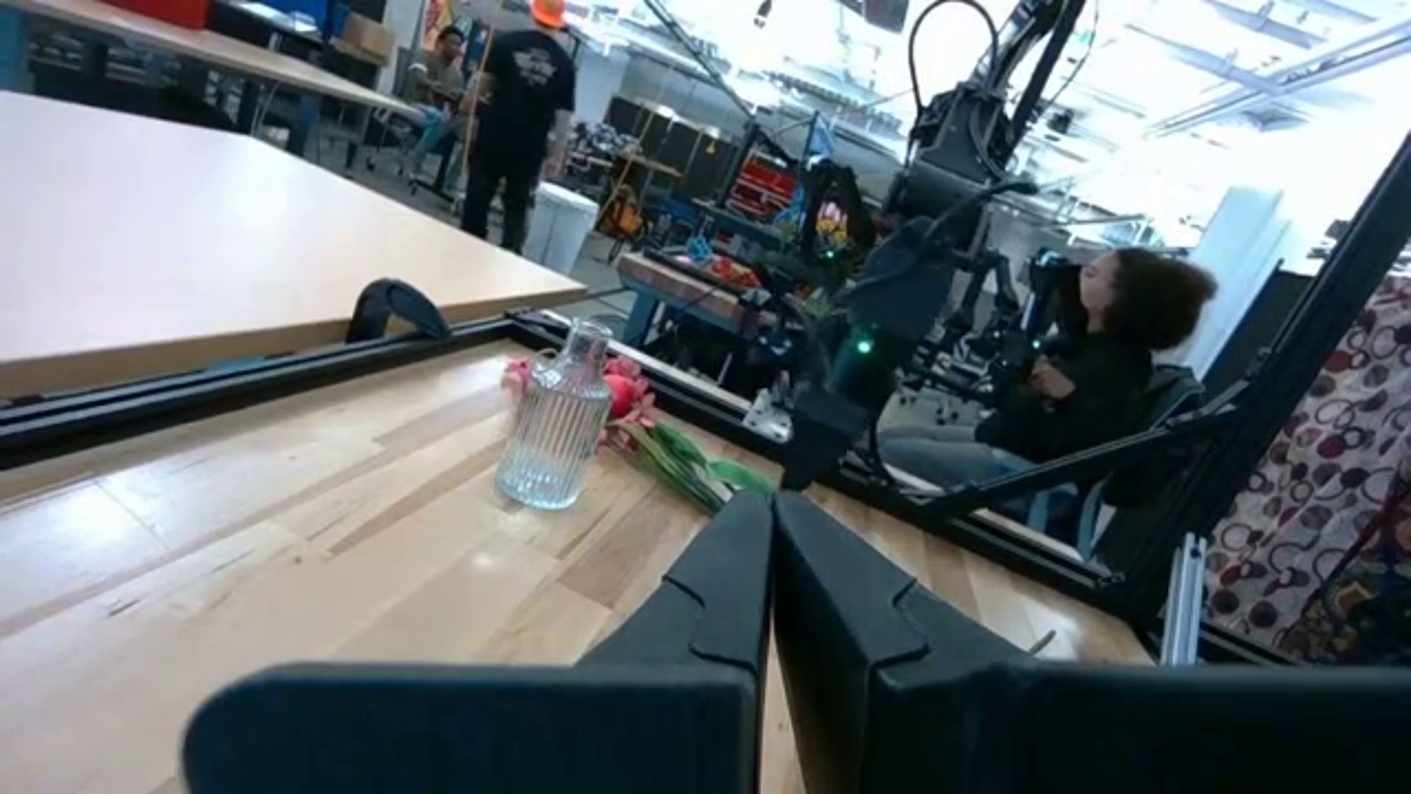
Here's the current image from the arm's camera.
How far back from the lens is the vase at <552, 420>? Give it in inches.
The estimated depth of the vase at <552, 420> from the camera is 18.9 in.
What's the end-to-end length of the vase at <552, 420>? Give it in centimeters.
Measured end to end, the vase at <552, 420> is approximately 13.2 cm.
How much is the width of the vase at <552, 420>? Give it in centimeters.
In reality, the vase at <552, 420> is 6.1 cm wide.
